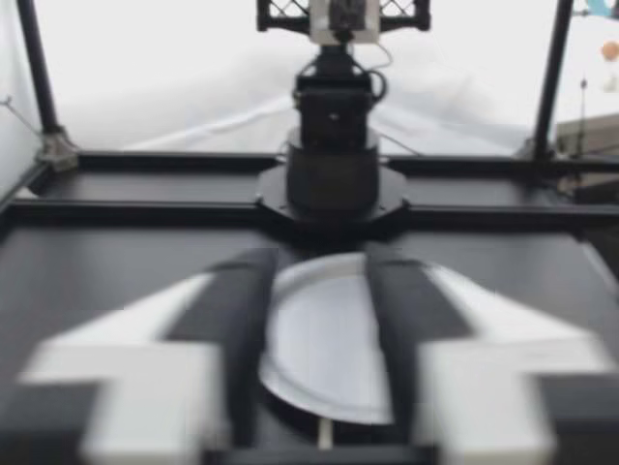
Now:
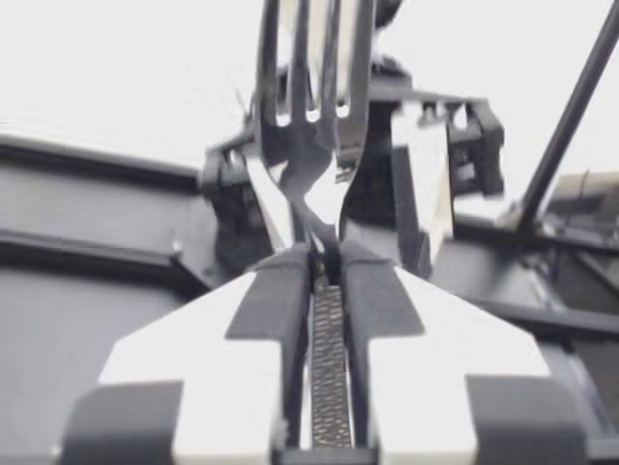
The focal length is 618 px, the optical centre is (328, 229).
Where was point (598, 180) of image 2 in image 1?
[601, 112]
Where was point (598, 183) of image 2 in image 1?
[602, 114]
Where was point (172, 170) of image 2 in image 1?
[254, 156]
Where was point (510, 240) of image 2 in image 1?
[528, 169]
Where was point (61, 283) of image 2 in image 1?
[185, 229]
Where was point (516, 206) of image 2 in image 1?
[530, 141]
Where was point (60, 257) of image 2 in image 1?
[183, 214]
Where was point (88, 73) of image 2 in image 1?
[187, 102]
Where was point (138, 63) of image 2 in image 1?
[221, 88]
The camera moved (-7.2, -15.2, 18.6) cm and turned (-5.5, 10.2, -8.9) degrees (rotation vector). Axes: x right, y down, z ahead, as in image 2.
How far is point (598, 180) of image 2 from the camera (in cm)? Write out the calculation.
Same point in image 1: (601, 112)
Lens distortion: small
Without the rotation = (601, 112) rotated by (5.5, -10.2, 8.9) degrees = (500, 93)
Disparity in x = 500 − 598 = -98 px
Pixels from centre = 500 − 328 = 172 px
Depth = (focal length × move right − pixels from centre × move ahead) ÷ disparity = (618 × (-7.2) − 172 × 18.6) ÷ (-98) = (-4449.6 − 3199.2) ÷ (-98) = -7648.8 ÷ (-98) = 78.0 cm
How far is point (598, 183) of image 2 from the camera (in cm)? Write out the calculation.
Same point in image 1: (602, 114)
Lens distortion: small
Without the rotation = (602, 114) rotated by (5.5, -10.2, 8.9) degrees = (501, 95)
Disparity in x = 501 − 598 = -97 px
Pixels from centre = 501 − 328 = 173 px
Depth = (focal length × move right − pixels from centre × move ahead) ÷ disparity = (618 × (-7.2) − 173 × 18.6) ÷ (-97) = (-4449.6 − 3217.8) ÷ (-97) = -7667.4 ÷ (-97) = 79.0 cm
